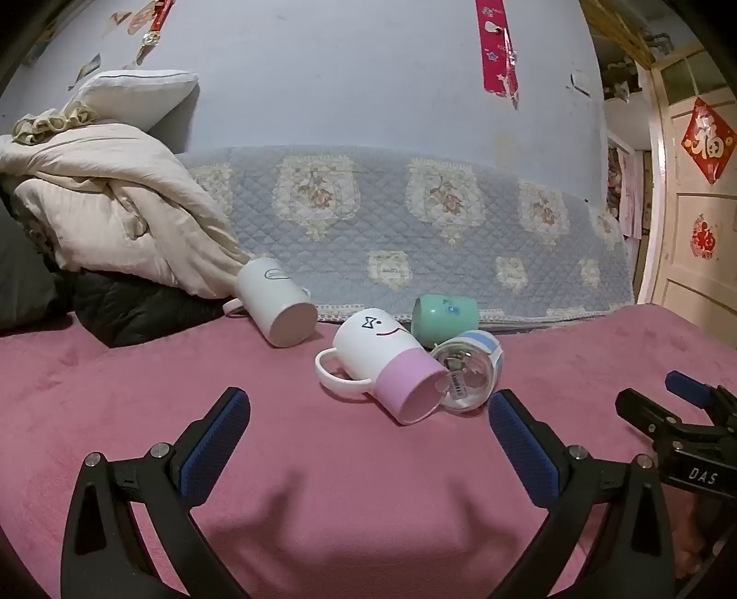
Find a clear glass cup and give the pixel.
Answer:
[470, 373]

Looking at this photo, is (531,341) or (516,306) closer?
(531,341)

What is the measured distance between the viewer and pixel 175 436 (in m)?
0.17

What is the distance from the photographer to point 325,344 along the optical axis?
1.242 ft

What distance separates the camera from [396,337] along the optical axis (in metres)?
0.26

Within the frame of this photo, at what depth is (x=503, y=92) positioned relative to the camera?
591mm

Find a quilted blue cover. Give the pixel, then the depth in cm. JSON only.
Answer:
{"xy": [415, 221], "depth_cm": 59.1}

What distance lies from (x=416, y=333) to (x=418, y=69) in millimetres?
718

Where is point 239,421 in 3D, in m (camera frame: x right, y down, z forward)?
(-0.051, 0.046, 0.098)

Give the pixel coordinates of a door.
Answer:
(696, 231)

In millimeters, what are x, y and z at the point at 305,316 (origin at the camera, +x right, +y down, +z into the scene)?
(-78, 11, 353)

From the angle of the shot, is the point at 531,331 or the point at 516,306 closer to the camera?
the point at 531,331

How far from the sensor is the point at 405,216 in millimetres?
589

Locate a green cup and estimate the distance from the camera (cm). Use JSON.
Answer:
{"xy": [438, 318], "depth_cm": 40.2}

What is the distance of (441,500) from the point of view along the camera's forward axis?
0.16 m

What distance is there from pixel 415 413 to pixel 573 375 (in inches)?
10.43

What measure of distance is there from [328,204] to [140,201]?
385 millimetres

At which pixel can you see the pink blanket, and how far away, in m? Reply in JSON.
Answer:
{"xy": [323, 484], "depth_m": 0.164}

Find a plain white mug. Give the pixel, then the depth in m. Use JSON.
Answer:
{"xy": [277, 304], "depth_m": 0.331}

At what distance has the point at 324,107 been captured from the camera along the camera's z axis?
59.4 cm

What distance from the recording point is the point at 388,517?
14.3 cm

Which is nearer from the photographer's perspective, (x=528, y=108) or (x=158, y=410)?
(x=158, y=410)

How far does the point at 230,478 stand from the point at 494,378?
25.6 centimetres
